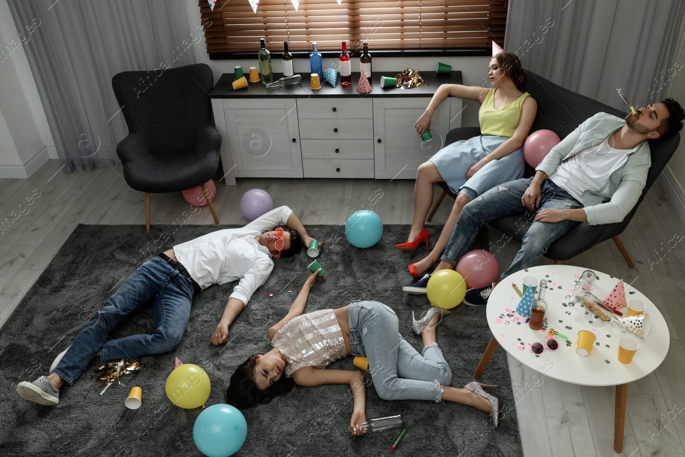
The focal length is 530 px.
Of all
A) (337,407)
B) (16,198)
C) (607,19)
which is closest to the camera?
(337,407)

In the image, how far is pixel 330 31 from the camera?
3.58m

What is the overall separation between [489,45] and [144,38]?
90.5 inches

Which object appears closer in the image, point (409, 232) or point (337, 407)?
point (337, 407)

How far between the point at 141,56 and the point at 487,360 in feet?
9.82

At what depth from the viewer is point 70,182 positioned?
12.9ft

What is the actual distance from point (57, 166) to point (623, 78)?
4.06 meters

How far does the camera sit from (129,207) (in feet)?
11.9

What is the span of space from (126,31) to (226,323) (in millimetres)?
2228

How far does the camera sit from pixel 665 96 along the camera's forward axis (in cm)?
337

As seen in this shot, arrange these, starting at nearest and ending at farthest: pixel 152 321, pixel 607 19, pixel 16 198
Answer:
pixel 152 321, pixel 607 19, pixel 16 198

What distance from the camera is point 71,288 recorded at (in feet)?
9.48

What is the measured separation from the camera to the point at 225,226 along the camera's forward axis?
3.36 meters

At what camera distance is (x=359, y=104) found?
3404 millimetres

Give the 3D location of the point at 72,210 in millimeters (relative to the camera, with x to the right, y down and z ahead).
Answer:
(-1815, -118, 3592)

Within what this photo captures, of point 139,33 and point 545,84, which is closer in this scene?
point 545,84

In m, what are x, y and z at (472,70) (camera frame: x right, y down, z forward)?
(0.87, -1.06, 3.59)

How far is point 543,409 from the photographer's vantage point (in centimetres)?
216

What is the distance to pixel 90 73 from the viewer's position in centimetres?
374

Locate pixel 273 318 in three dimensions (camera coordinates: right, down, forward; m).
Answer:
(-0.34, 0.44, 2.64)

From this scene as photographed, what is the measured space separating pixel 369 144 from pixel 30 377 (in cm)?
231

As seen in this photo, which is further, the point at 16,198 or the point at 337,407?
the point at 16,198

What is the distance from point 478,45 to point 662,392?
2.33 m
